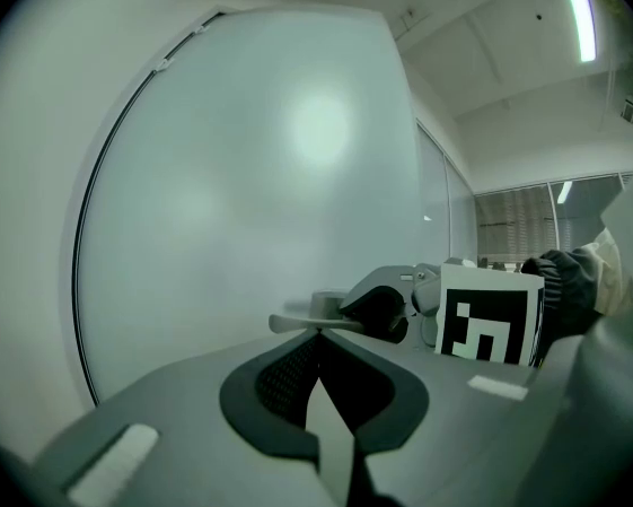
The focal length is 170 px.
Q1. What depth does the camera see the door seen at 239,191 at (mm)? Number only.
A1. 492

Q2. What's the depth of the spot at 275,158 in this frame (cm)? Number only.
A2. 54.7

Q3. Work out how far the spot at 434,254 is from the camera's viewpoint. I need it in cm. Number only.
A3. 110.2

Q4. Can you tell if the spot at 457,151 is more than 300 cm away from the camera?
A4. no

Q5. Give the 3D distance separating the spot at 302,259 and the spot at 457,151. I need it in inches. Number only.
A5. 97.3

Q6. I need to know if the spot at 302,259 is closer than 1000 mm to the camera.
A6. yes

